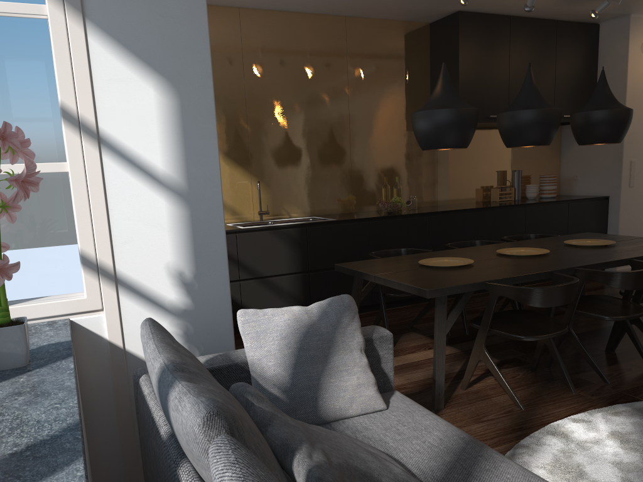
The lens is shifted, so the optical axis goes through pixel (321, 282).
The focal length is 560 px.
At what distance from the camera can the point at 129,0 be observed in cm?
202

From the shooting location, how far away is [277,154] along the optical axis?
5.31 meters

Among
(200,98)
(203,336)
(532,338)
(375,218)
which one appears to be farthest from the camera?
(375,218)

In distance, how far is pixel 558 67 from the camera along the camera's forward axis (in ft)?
19.7

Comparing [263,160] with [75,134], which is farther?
[263,160]

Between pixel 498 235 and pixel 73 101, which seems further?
pixel 498 235

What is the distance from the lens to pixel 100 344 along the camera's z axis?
2167mm

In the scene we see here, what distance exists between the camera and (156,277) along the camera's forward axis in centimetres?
222

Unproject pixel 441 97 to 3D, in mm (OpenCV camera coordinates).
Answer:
(724, -1115, 3341)

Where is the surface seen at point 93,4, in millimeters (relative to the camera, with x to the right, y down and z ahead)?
(-812, -990, 1975)

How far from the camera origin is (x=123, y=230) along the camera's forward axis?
7.01ft

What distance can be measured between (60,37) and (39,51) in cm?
1947

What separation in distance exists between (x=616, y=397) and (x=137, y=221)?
8.79 ft

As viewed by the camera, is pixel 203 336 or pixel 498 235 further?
pixel 498 235

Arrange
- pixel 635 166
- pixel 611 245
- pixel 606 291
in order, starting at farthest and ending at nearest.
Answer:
pixel 635 166, pixel 606 291, pixel 611 245

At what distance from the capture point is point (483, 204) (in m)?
6.01

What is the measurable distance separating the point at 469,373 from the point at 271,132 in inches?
122

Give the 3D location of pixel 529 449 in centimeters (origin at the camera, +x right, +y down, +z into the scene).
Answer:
(96, 77, 256)

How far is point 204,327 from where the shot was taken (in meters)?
2.33

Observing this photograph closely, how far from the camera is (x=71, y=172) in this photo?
2.02m

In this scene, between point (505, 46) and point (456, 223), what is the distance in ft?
6.31

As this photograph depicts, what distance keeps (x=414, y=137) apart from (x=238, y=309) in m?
2.77

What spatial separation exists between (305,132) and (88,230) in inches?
143
